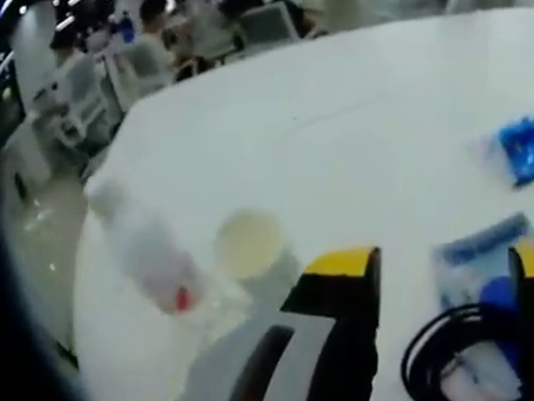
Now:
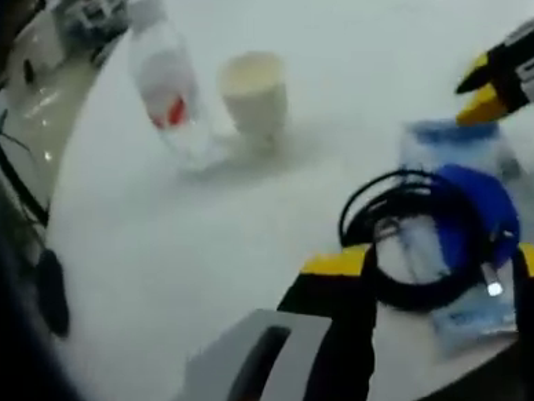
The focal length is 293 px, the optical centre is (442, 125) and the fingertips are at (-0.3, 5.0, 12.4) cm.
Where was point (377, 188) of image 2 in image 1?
[430, 331]
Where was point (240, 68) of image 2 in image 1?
[237, 242]
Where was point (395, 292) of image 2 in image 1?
out of view
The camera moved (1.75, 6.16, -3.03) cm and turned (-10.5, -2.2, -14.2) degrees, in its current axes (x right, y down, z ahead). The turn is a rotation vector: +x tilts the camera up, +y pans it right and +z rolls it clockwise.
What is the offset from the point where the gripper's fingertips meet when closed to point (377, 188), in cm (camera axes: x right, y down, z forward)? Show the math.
In image 1: (430, 331)
Lens distortion: too large to triangulate
Depth by eye ≈ 25.3 cm
Right of the camera ≈ -5.8 cm
Down from the camera ≈ 5.6 cm
Offset = (right, down, depth) − fingertips = (-5.8, 5.6, 25.3) − (-0.3, 5.0, 12.4) = (-5.5, 0.6, 12.9) cm
Between the fingers? no
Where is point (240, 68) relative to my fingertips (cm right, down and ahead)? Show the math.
In image 1: (237, 242)
Lens distortion: too large to triangulate
Depth by eye ≈ 21.8 cm
Right of the camera ≈ -18.6 cm
Down from the camera ≈ -5.3 cm
Offset = (right, down, depth) − fingertips = (-18.6, -5.3, 21.8) − (-0.3, 5.0, 12.4) = (-18.3, -10.3, 9.4) cm
Between the fingers? no
